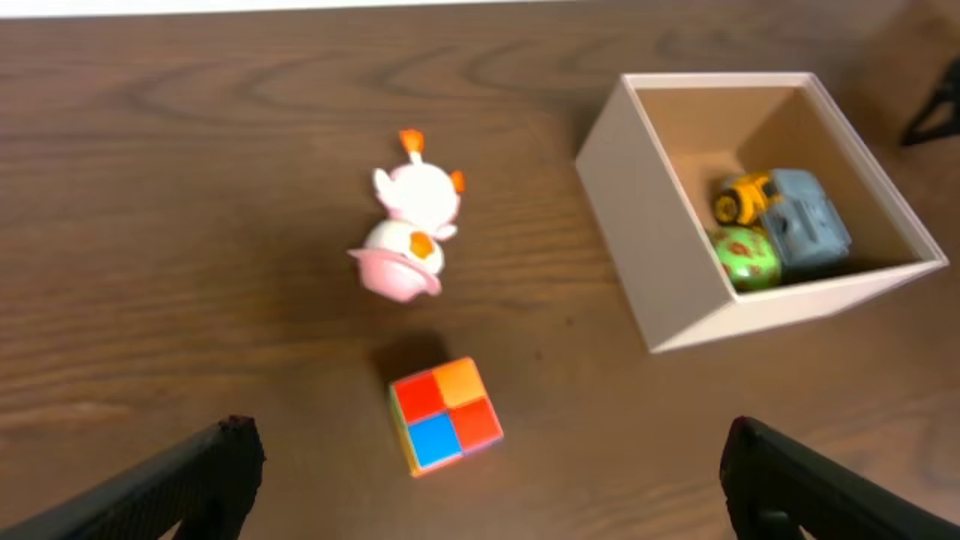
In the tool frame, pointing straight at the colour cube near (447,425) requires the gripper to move down.
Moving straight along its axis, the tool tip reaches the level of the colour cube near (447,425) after 13.4 cm.
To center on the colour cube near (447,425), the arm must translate left.
